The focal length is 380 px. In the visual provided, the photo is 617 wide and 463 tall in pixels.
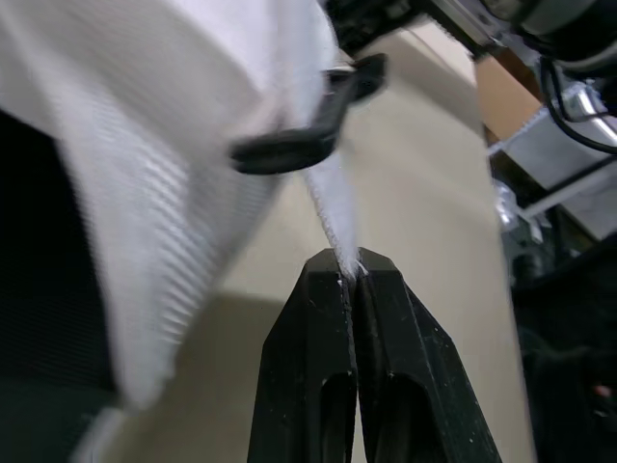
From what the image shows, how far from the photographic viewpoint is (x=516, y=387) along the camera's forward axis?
170mm

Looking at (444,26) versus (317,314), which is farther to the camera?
(444,26)

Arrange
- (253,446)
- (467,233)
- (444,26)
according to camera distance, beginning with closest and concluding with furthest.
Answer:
(253,446), (444,26), (467,233)

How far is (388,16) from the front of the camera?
0.178 m

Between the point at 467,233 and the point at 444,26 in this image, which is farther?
the point at 467,233

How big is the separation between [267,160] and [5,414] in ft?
0.197

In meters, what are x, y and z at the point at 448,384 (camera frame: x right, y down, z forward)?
(0.022, 0.024, 0.059)

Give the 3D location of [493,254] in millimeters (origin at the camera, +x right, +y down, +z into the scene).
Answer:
(106, 14, 218)

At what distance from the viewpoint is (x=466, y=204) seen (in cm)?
22.9

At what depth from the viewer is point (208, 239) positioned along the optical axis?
2.94 inches

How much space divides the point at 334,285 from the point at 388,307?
1.1 cm

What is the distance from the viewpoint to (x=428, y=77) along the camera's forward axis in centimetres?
29.4

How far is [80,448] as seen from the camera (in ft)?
0.215

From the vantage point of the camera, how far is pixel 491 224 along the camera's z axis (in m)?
0.235

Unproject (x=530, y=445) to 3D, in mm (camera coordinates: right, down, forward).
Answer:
(92, 90, 156)

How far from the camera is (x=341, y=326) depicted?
0.063 meters

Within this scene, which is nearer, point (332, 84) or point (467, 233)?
point (332, 84)

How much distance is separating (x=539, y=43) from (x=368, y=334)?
26.9 cm

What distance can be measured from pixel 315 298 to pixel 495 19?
0.498 ft

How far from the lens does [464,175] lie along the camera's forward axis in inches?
9.74

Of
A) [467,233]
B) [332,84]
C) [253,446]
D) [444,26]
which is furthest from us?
[467,233]

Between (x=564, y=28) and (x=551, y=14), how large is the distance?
0.014 m

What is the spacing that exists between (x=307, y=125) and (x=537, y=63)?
305 millimetres
